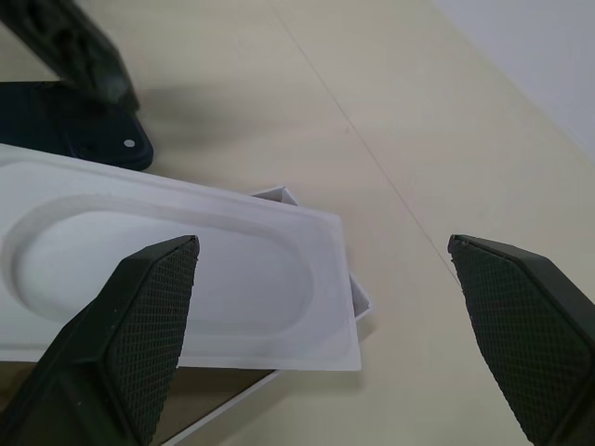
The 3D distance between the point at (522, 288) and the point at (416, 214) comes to 0.20 m.
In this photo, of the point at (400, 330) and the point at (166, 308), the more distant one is the point at (400, 330).
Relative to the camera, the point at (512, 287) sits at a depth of 0.07 m.
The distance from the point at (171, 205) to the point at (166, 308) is 0.09 m.
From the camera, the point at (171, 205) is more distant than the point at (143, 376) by 0.09 m.
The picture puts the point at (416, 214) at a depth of 0.27 m.
